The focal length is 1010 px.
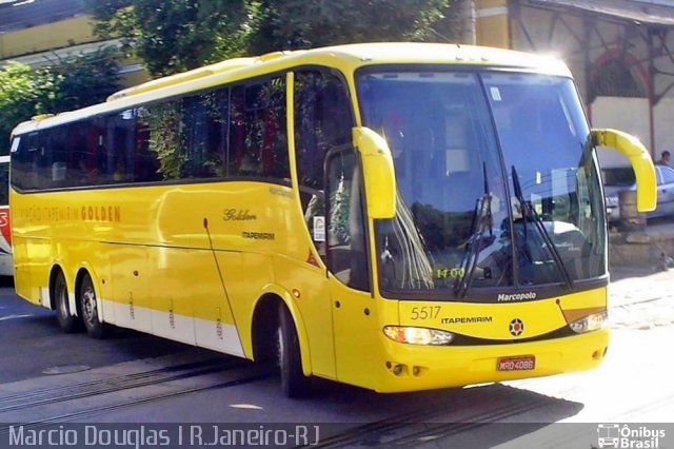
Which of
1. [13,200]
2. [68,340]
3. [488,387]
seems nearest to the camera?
[488,387]

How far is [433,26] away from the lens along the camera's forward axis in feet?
65.2

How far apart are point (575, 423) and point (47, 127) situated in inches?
403

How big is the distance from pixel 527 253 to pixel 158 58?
42.8 ft

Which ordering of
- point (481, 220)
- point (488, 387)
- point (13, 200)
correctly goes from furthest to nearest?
1. point (13, 200)
2. point (488, 387)
3. point (481, 220)

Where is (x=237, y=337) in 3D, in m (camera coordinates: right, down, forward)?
(-1.02, 1.16, 10.31)

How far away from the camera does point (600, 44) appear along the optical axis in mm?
27984

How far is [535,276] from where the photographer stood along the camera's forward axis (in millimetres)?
8344

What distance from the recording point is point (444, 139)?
8336 millimetres

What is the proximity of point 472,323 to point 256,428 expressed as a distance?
6.71 feet

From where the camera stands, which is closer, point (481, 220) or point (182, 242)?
point (481, 220)

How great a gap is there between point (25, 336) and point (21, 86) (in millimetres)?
12823

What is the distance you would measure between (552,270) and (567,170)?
3.15 ft

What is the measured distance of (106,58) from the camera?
89.1ft

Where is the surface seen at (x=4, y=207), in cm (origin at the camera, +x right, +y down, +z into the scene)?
(-733, -38, 2222)

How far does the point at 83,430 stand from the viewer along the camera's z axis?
8727mm

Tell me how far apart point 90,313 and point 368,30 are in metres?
6.66

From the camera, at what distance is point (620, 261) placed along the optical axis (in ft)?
65.7

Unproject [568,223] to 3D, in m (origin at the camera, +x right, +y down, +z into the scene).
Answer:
(1.98, 0.00, 8.62)

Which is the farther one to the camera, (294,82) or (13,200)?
(13,200)

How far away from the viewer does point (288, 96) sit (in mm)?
9297

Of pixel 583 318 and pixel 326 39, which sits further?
pixel 326 39

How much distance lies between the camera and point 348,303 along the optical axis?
8.33m
